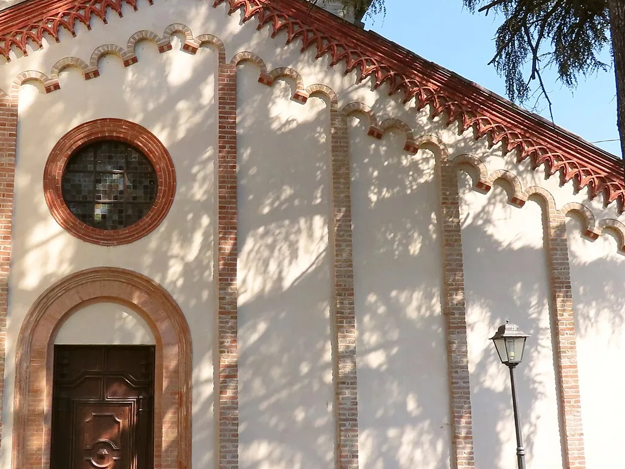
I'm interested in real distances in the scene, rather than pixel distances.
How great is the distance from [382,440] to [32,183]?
5594mm

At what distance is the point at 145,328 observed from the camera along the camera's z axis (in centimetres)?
1091

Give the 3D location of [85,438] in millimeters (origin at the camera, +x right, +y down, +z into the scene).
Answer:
(-2889, 2594, 10679)

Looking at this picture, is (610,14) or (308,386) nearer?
(610,14)

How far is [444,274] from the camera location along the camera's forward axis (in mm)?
11614

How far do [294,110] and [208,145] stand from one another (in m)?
1.32

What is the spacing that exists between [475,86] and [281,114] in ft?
9.05

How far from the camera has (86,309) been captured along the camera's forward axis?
10778 millimetres

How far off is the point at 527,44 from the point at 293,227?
399 cm

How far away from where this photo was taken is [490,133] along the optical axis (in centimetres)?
1210

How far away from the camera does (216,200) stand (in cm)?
1126

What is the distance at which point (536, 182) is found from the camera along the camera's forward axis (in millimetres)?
12097

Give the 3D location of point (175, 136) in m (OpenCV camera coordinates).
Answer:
(-1.86, -1.33, 11.34)

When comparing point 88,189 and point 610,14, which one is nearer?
point 610,14

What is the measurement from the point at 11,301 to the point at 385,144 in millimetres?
5431

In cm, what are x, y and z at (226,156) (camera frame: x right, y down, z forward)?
(-116, -105, 1133)

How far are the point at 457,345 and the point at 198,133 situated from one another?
14.6 ft

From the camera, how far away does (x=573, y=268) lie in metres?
12.0

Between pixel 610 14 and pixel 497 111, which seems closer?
pixel 610 14

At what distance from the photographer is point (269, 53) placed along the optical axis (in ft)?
38.9

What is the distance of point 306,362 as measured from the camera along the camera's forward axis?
36.3ft
